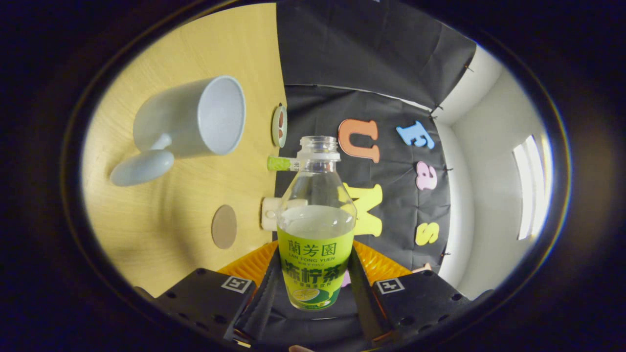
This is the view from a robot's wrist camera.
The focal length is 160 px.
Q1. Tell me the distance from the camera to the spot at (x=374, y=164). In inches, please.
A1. Roughly 37.3 inches

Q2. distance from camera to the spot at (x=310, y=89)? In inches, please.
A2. Roughly 38.2 inches

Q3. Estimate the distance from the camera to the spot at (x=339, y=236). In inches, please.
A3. Roughly 3.7 inches

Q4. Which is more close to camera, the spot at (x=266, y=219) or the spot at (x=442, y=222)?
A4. The spot at (x=266, y=219)

